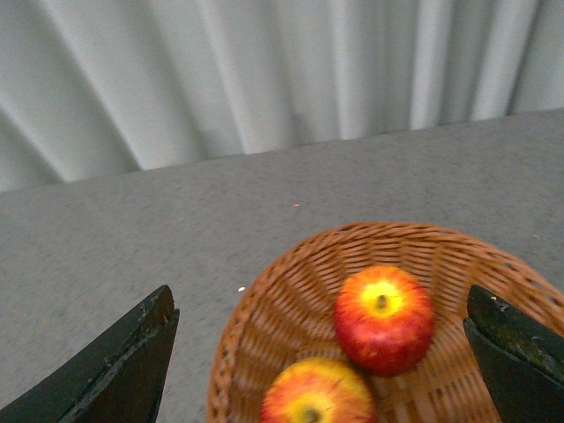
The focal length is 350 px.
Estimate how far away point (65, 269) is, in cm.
42.4
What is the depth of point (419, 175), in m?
0.420
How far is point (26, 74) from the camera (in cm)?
44.3
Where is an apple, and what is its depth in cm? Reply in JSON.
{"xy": [384, 310], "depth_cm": 22.6}
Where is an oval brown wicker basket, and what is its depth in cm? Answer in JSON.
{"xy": [280, 322], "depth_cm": 28.1}
